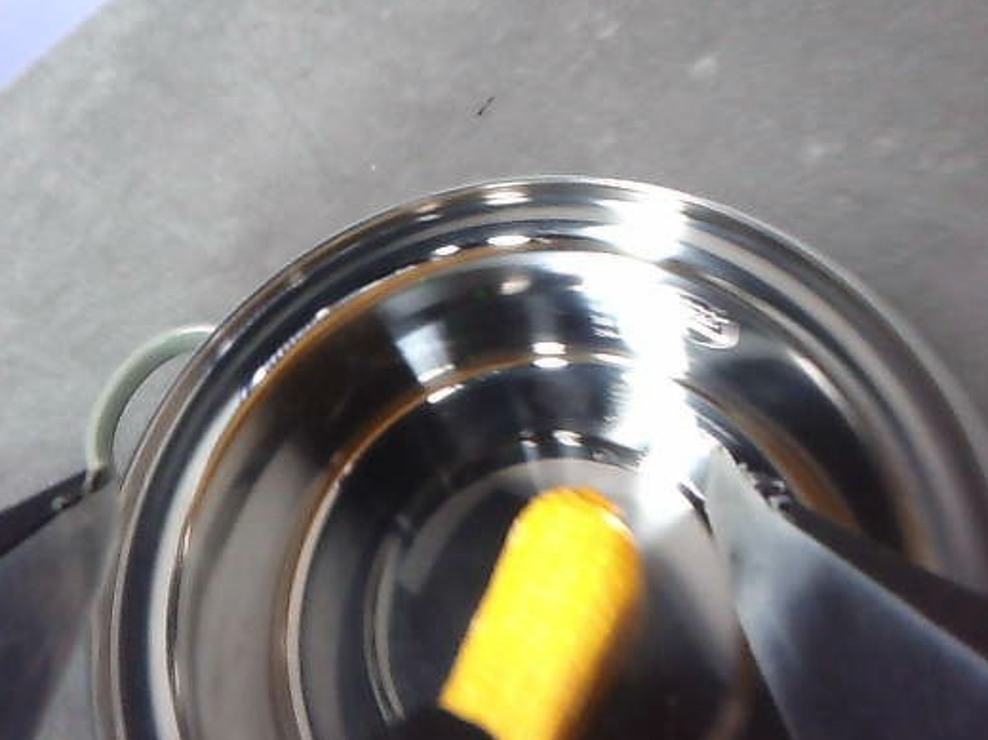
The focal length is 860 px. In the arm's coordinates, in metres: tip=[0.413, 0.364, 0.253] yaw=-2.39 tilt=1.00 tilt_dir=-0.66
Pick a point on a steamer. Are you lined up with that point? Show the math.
Steamer: at (292, 438)
Going straight down, the gripper lands at: (529, 687)
Gap right in the picture ≈ -0.075 m
Gap up in the picture ≈ 0.082 m
Picture right, in the arm's axes = (cos(yaw), sin(yaw)) = (cos(-2.39), sin(-2.39)) = (-0.731, -0.683)
Picture up, in the arm's axes = (-sin(yaw), cos(yaw)) = (0.683, -0.731)
Move = gap right × picture right + gap up × picture up = -0.075 × (-0.731, -0.683) + 0.082 × (0.683, -0.731) = (0.111, -0.009) m
New position = tip + move = (0.413, 0.364) + (0.111, -0.009) = (0.524, 0.355) m
Distance to move = √(0.111² + (-0.009)²) = 0.111 m
Lined up (within 0.02 m)? 0.111 ≥ 0.02, so no
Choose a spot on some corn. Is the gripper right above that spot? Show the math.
Corn: at (549, 630)
Going straight down, the gripper lands at: (529, 687)
Gap right in the picture ≈ 0.008 m
Gap up in the picture ≈ 0.014 m
Picture right, in the arm's axes = (cos(yaw), sin(yaw)) = (cos(-2.39), sin(-2.39)) = (-0.731, -0.683)
Picture up, in the arm's axes = (-sin(yaw), cos(yaw)) = (0.683, -0.731)
Move = gap right × picture right + gap up × picture up = 0.008 × (-0.731, -0.683) + 0.014 × (0.683, -0.731) = (0.004, -0.016) m
New position = tip + move = (0.413, 0.364) + (0.004, -0.016) = (0.417, 0.348) m
Distance to move = √(0.004² + (-0.016)²) = 0.016 m
Lined up (within 0.02 m)? 0.016 < 0.02, so yes
